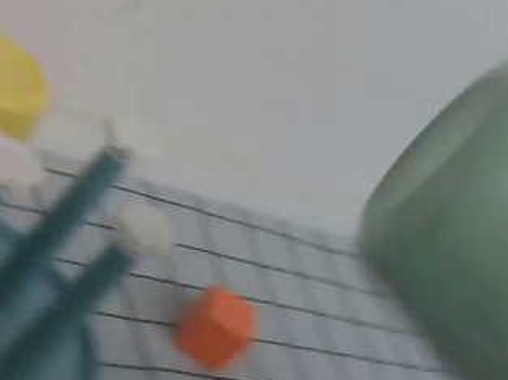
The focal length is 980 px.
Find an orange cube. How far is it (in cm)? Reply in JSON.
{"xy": [215, 330], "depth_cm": 66.6}
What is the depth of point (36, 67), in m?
0.497
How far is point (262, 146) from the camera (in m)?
0.793
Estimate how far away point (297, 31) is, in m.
0.712
